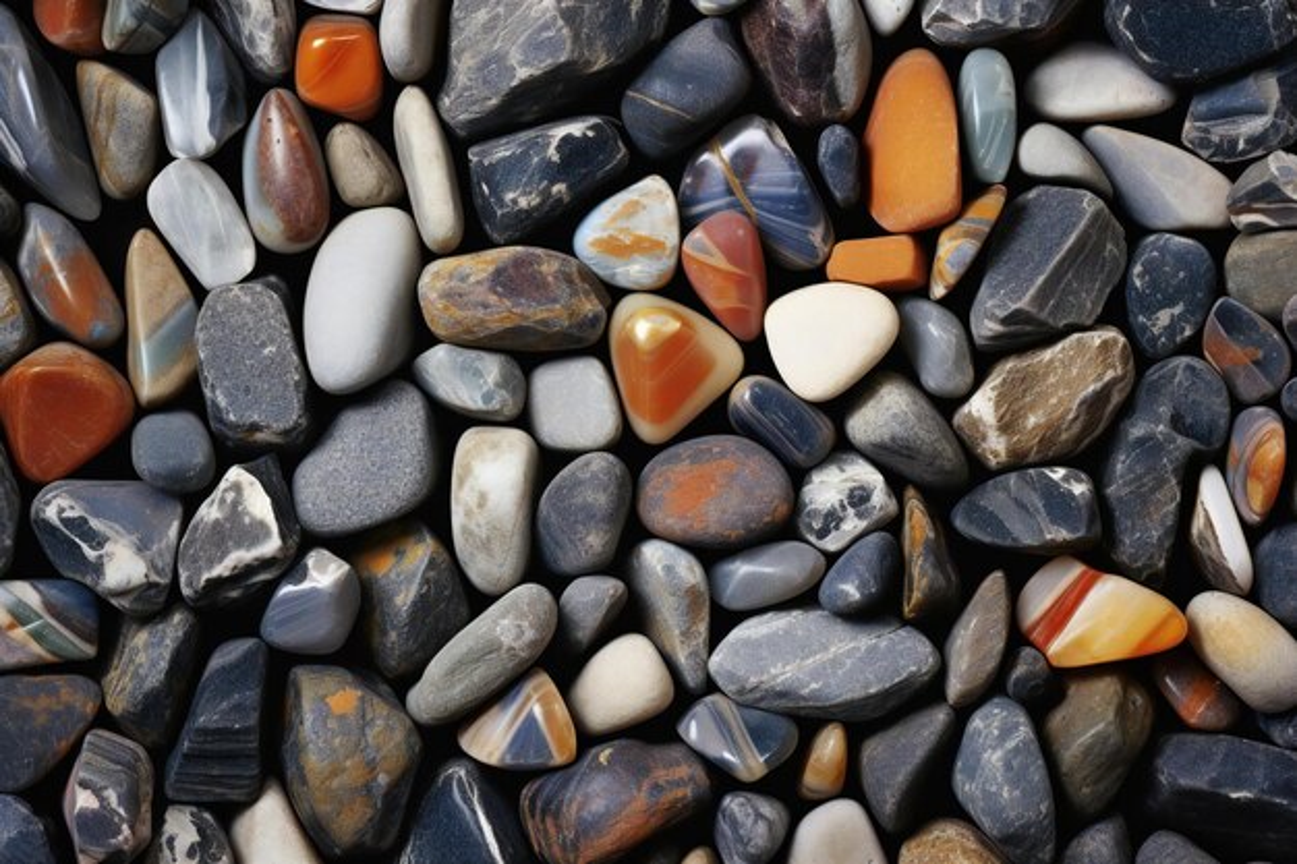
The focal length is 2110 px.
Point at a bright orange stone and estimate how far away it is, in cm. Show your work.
Position in the image: (914, 146)
Edge pixels: (912, 231), (916, 48)
Size in pixels = sqrt((916 - 912)^2 + (231 - 48)^2) = 183 px
True size ≈ 4.1 cm
Depth = focal length * true size / size in pixels = 2110 * 4.1 / 183 = 47.3 cm
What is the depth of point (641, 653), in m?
0.475
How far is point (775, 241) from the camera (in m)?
0.481
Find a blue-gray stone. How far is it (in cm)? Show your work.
Position in the image: (541, 173)
Edge pixels: (475, 206), (620, 135)
Size in pixels = sqrt((620 - 475)^2 + (206 - 135)^2) = 161 px
True size ≈ 3.6 cm
Depth = focal length * true size / size in pixels = 2110 * 3.6 / 161 = 47.2 cm
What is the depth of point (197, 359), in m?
0.475
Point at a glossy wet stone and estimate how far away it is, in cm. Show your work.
Position in the image: (823, 664)
Edge pixels: (709, 661), (939, 666)
Size in pixels = sqrt((939 - 709)^2 + (666 - 661)^2) = 230 px
True size ≈ 5.2 cm
Depth = focal length * true size / size in pixels = 2110 * 5.2 / 230 = 47.7 cm
